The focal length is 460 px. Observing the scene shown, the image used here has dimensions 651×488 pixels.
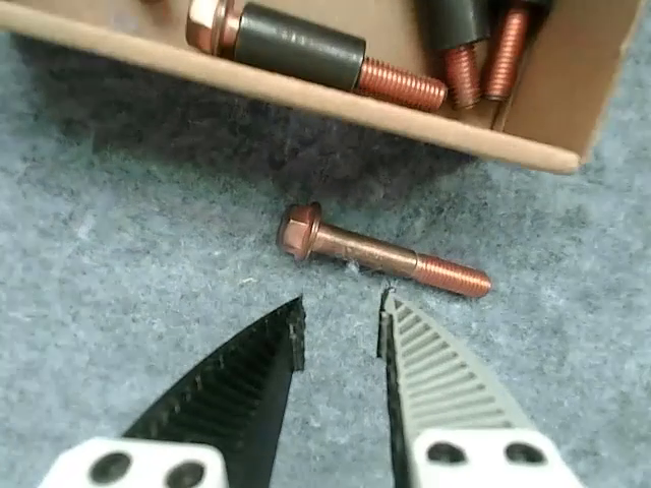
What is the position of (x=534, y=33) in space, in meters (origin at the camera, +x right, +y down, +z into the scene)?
(0.061, -0.062, 0.135)

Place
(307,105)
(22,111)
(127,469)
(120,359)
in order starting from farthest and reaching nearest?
(120,359)
(22,111)
(307,105)
(127,469)

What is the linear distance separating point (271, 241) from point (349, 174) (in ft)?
0.113

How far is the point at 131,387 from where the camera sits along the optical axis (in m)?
0.165

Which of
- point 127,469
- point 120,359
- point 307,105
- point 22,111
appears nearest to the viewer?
point 127,469

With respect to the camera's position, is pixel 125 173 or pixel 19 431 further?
pixel 19 431

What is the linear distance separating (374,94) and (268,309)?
0.261ft

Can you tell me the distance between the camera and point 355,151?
0.148 metres

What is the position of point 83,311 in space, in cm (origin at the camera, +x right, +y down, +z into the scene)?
(-8.2, 2.3, 15.6)

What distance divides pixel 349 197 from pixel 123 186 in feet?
0.237

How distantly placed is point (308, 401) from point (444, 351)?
8.3 centimetres

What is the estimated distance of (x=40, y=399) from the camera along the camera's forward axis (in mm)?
163

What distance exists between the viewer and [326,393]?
0.562 ft

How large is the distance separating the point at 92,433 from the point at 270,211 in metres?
0.106

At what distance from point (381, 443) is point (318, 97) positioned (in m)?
0.139

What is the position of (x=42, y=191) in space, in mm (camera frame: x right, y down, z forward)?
(-89, -16, 144)

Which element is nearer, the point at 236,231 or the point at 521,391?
the point at 236,231

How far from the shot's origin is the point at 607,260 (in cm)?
16.4

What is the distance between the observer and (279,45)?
0.397 ft

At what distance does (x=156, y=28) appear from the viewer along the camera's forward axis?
134mm

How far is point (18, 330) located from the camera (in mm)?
156

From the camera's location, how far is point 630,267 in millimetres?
165

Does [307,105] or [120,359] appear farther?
[120,359]
